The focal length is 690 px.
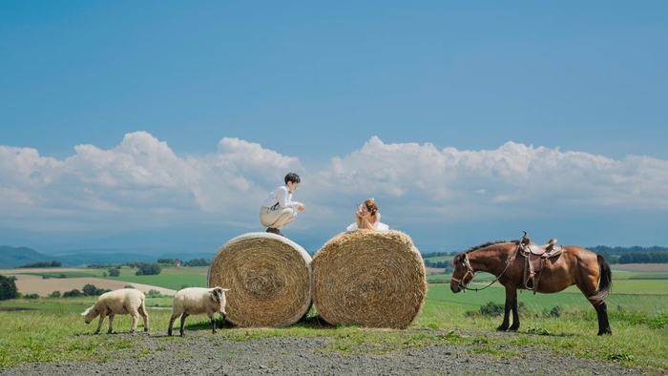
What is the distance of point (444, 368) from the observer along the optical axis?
8742 mm

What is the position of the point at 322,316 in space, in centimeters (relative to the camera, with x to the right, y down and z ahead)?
(-23, 247, 1332)

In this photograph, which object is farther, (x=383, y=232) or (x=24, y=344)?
(x=383, y=232)

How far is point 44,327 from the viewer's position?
1396 cm

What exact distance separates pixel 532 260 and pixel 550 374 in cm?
490

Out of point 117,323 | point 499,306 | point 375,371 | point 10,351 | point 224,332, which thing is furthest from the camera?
point 499,306

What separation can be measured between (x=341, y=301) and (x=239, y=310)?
2.00 meters

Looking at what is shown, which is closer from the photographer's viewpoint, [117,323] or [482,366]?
[482,366]

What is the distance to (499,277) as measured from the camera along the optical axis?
13.4m

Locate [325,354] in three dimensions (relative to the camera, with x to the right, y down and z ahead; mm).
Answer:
(-115, 2367, 9828)

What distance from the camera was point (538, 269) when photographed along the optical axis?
1309 centimetres

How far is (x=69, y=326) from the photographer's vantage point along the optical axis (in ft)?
46.7

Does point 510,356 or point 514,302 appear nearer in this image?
point 510,356

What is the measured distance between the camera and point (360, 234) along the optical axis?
13273 millimetres

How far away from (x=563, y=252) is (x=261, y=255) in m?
5.75

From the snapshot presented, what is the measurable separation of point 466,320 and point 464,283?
263 cm

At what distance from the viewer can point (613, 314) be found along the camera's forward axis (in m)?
16.2

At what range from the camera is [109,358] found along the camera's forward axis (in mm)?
9648

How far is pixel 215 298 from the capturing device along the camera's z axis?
12.1 metres

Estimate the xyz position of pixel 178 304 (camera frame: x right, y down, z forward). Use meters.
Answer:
(-2.72, 2.05, 12.15)

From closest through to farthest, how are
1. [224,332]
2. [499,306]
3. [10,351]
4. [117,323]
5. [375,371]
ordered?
1. [375,371]
2. [10,351]
3. [224,332]
4. [117,323]
5. [499,306]

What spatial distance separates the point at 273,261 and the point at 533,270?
4.97m

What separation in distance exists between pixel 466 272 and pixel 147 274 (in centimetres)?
4083
